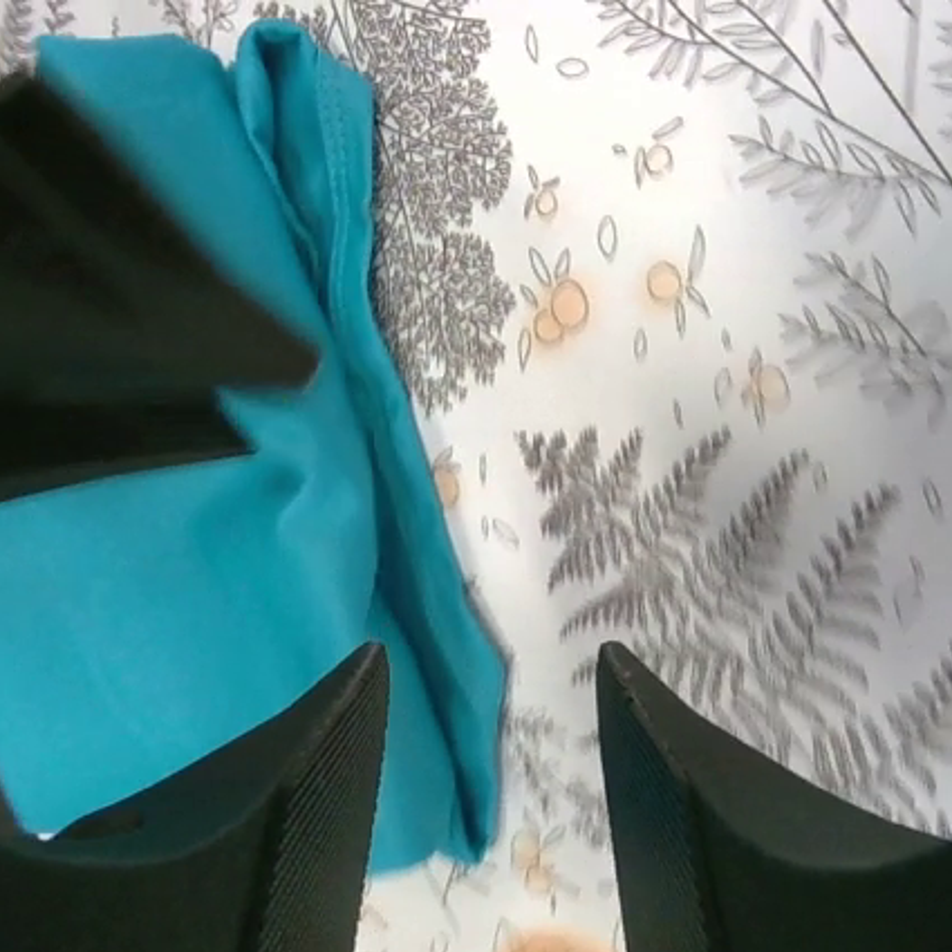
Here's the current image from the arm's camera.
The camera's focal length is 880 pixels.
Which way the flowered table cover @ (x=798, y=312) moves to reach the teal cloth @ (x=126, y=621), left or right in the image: left.
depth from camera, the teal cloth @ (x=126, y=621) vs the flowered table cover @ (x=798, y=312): farther
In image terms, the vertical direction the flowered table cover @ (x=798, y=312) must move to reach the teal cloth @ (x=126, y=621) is down.
